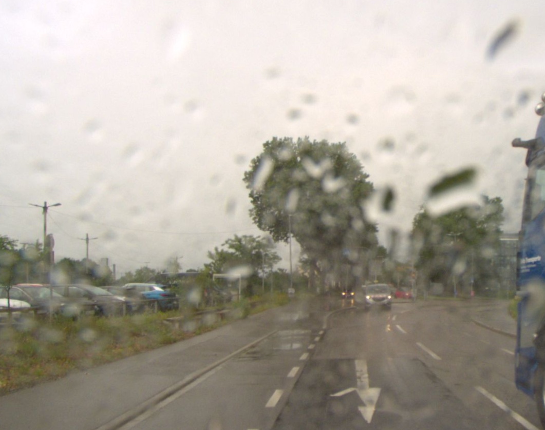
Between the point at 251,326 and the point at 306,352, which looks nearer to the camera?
the point at 306,352

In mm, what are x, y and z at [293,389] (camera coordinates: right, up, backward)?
(344, -2857, -7344)

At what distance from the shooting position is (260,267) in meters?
45.8

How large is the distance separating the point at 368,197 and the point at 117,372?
191ft

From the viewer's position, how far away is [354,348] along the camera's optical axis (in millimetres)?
10900

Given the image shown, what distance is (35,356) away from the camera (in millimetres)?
9113

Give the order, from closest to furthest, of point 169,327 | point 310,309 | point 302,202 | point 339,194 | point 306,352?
point 306,352, point 169,327, point 310,309, point 302,202, point 339,194

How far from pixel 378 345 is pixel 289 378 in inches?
163

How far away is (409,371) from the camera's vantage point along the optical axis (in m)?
7.55

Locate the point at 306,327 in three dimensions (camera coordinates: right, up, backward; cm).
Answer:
(147, -465, -1891)

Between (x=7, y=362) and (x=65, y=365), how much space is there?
0.96 m

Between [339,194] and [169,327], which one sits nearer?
[169,327]

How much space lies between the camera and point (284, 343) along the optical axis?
14152 millimetres

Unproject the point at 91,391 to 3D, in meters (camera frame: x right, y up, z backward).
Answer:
(-2.81, -2.81, -7.54)

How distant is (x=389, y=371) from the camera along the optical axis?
7736mm

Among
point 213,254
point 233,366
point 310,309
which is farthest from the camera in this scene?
point 213,254

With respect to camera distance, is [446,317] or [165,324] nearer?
[165,324]

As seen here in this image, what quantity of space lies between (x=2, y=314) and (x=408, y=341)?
9920mm

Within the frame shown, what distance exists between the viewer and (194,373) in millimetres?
9103

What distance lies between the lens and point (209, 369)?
9.60 m

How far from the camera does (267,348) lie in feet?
43.3

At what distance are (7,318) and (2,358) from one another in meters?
3.59

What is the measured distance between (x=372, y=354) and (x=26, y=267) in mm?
8284
